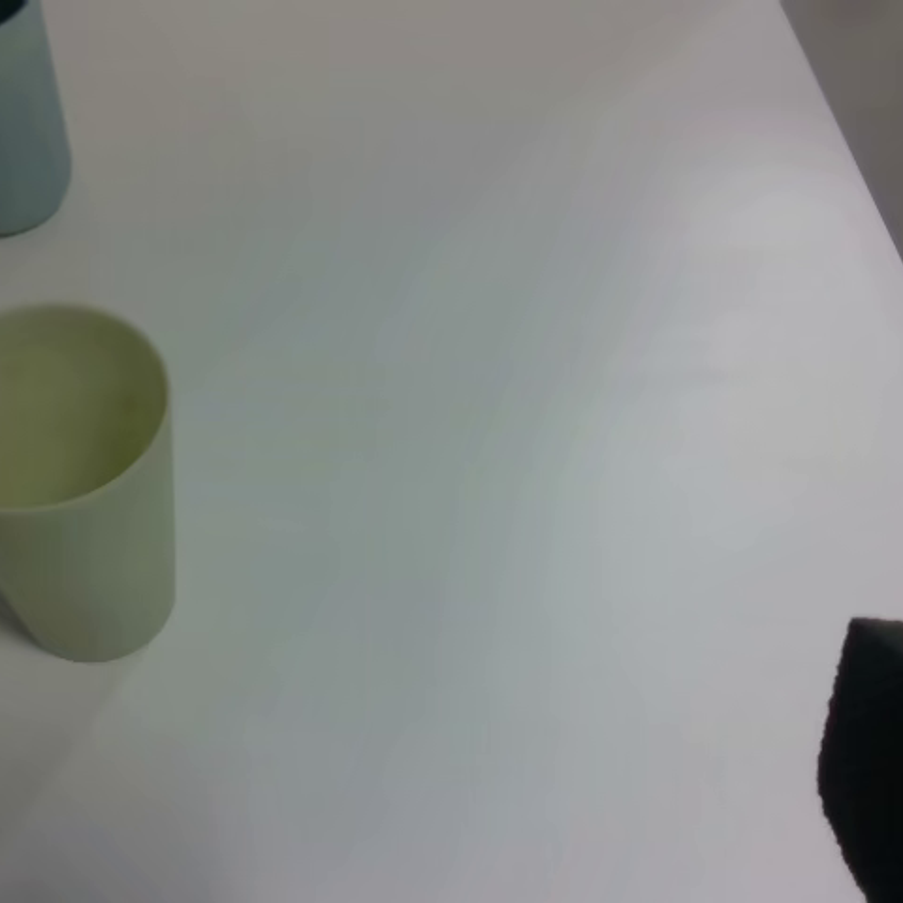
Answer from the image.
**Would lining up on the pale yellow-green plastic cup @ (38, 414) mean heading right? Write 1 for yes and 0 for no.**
0

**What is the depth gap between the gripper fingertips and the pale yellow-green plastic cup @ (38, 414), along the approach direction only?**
9.7 in

